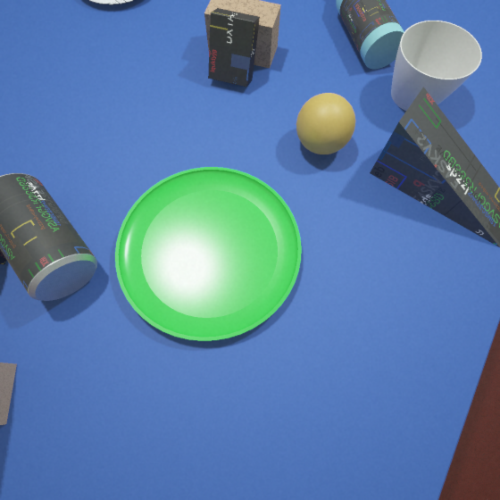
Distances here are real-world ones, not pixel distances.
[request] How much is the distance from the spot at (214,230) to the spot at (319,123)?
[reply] Approx. 16 cm.
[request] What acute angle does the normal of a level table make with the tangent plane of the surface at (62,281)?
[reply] Approx. 0 degrees.
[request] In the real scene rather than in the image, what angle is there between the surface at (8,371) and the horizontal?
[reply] Approx. 90 degrees.
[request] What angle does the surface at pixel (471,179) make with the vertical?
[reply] Approx. 61 degrees.
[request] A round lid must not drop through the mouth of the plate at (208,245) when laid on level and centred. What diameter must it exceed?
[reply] Approx. 19 cm.
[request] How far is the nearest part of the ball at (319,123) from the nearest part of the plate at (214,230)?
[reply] Approx. 6 cm.
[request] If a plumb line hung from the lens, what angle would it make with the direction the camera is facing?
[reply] Approx. 21 degrees.
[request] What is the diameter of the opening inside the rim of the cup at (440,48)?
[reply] Approx. 9 cm.
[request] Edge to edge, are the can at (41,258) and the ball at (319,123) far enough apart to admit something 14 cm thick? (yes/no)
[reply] Yes.
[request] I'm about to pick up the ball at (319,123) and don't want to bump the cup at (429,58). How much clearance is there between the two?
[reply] Approx. 8 cm.
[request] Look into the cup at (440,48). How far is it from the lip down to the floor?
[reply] Approx. 6 cm.
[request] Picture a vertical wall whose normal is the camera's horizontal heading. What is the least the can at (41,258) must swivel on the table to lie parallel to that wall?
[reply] Approx. 50 degrees.
